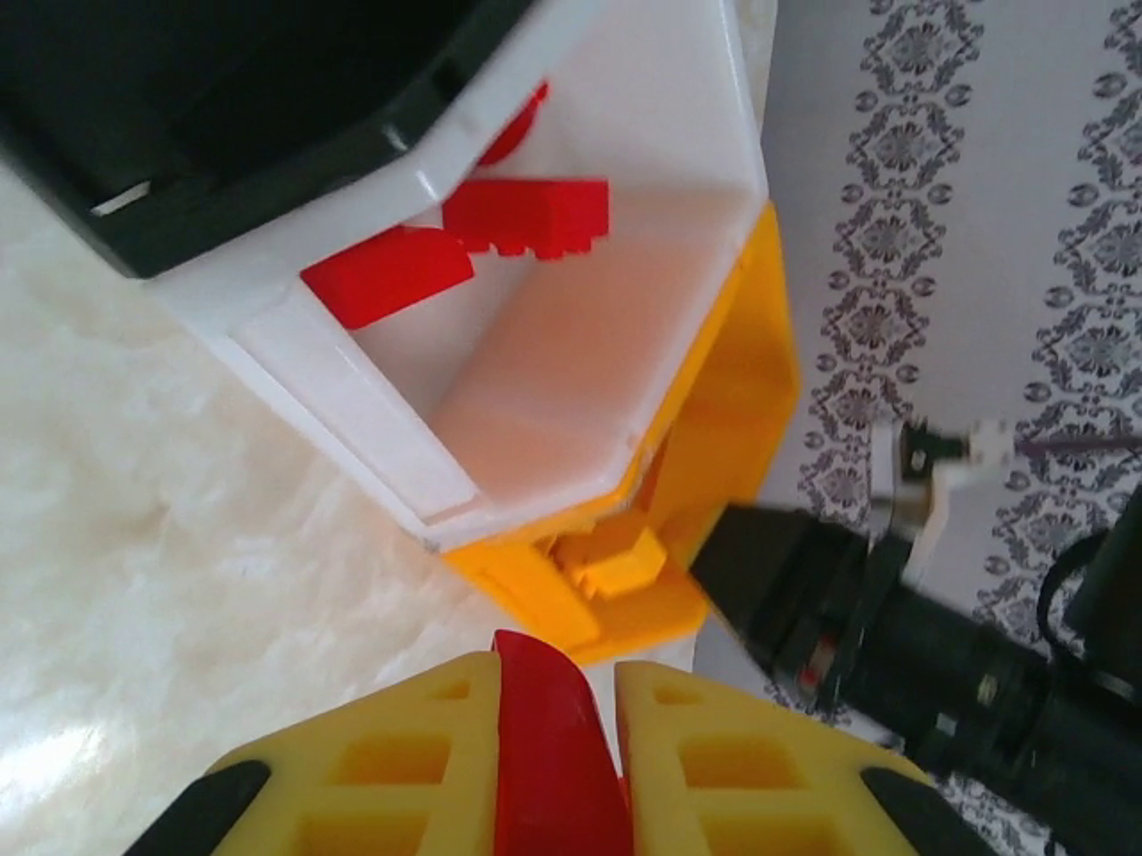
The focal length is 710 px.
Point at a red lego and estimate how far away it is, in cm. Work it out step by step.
Pixel: (513, 214)
Edge pixels: (445, 221), (609, 218)
Size in the image = sqrt((609 - 445)**2 + (221 - 218)**2) = 164 px
Real size ~ 5.2 cm
Distance = focal length * real size / size in the image = 710 * 5.2 / 164 = 22.5 cm
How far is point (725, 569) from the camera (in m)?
0.286
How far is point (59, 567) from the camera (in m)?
0.167
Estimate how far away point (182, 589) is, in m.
0.194
